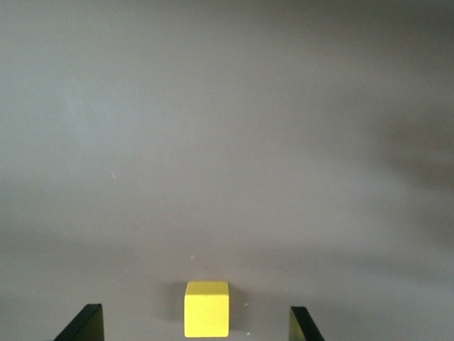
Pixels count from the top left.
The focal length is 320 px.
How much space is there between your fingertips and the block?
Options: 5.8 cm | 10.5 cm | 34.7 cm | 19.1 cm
19.1 cm
